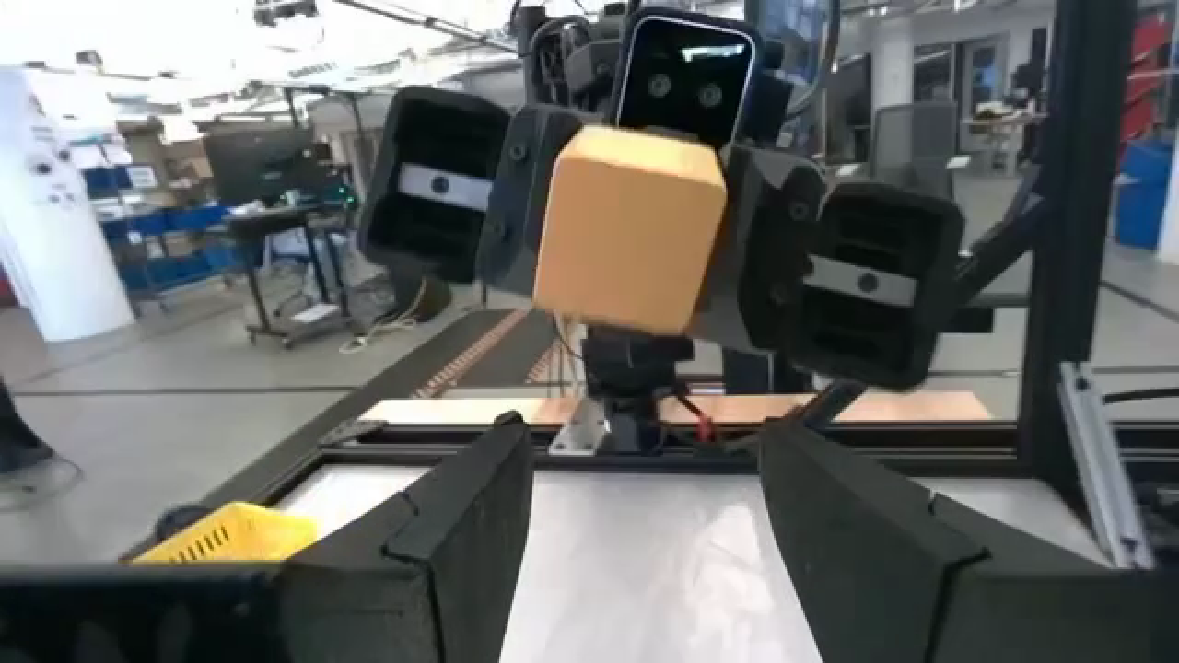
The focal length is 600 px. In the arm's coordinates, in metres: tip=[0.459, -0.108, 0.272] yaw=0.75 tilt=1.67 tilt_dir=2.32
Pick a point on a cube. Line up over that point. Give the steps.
Cube: pixel (627, 221)
Going straight down, the gripper lands at: (649, 440)
Offset right in the image ≈ -0.003 m
Offset up in the image ≈ 0.004 m
Image right, in the arm's axes = (cos(yaw), sin(yaw)) = (cos(0.75), sin(0.75)) = (0.732, 0.682)
Image up, in the arm's axes = (-sin(yaw), cos(yaw)) = (-0.682, 0.732)
Move = offset right * image right + offset up * image up = -0.003 * (0.732, 0.682) + 0.004 * (-0.682, 0.732) = (-0.005, 0.001) m
Goal = tip + move = (0.459, -0.108) + (-0.005, 0.001) = (0.454, -0.107) m
Distance to move = sqrt((-0.005)^2 + 0.001^2) = 0.005 m
Already lined up (within 0.02 m)? 0.005 < 0.02, so yes
